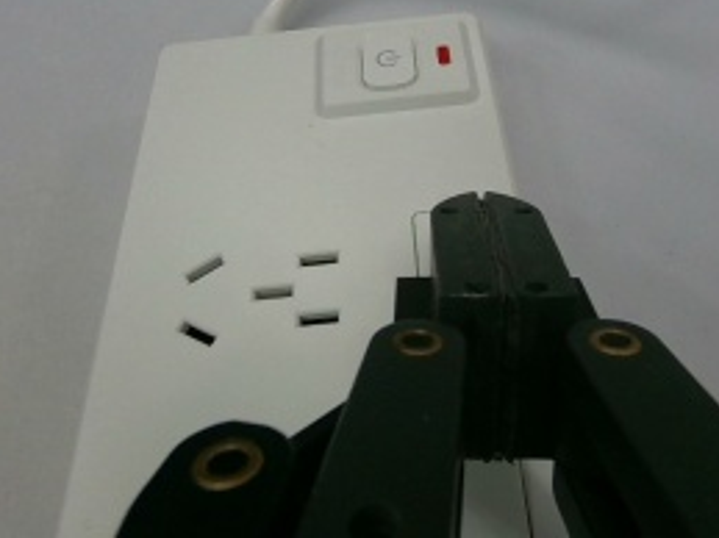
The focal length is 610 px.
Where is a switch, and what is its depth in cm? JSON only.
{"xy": [387, 48], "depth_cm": 14.9}
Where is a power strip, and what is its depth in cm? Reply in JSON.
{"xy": [320, 128], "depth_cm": 13.9}
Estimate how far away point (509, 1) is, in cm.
19.6
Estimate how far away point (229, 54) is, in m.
0.155
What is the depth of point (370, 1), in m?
0.200
